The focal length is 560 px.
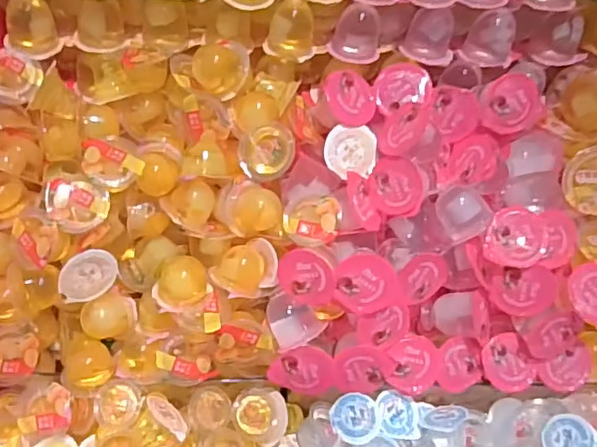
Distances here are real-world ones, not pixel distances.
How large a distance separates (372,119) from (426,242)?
14.6 centimetres

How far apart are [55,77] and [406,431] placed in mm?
495

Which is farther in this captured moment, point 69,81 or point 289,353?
point 69,81

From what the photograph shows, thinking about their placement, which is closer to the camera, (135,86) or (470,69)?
(135,86)

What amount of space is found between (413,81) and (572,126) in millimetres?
183

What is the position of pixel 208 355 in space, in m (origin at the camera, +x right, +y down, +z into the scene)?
(-0.089, 0.131, 0.539)

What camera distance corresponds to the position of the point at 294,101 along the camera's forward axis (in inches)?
23.67

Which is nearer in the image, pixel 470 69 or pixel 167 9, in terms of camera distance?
pixel 167 9

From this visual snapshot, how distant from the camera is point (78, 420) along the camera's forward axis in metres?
0.526

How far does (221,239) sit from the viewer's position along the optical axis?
1.821 feet

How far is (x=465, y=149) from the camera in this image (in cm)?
58.9

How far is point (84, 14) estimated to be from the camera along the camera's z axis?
1.815 feet

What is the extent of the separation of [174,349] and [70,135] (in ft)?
0.769

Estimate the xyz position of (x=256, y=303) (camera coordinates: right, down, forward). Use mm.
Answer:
(-44, 82, 568)

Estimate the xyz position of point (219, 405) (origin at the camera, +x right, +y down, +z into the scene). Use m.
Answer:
(-0.079, 0.181, 0.541)

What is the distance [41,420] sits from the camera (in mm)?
497

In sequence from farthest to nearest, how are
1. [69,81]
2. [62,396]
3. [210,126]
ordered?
[69,81] > [210,126] > [62,396]

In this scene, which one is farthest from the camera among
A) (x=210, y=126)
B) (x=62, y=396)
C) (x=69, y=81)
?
(x=69, y=81)

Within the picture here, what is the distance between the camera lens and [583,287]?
54.9 centimetres

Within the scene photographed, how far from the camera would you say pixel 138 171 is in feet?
1.716

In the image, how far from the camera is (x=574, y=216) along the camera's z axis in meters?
0.609

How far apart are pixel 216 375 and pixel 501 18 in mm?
466

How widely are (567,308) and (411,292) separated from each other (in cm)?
14.4
